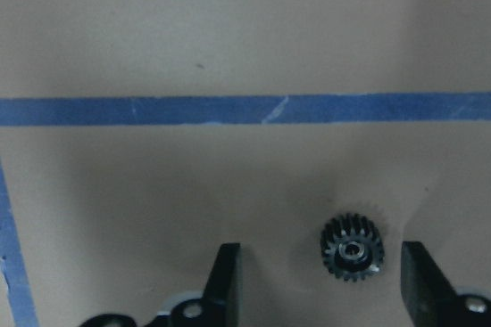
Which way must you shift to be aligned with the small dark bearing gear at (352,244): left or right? Right, I think.
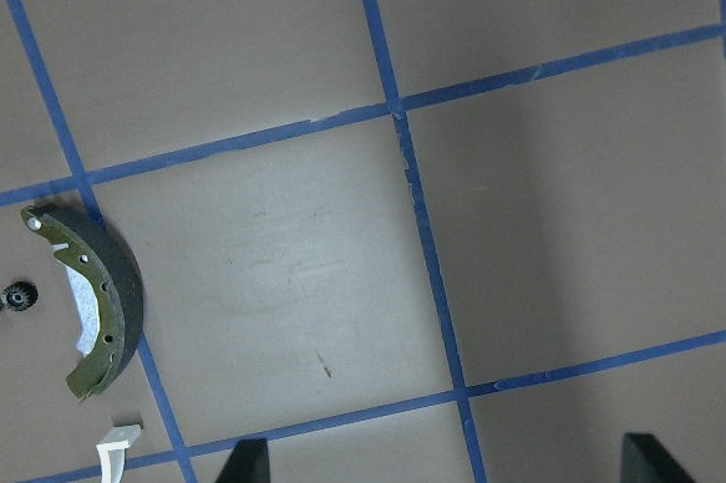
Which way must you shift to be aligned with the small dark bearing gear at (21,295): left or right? Left, I think.
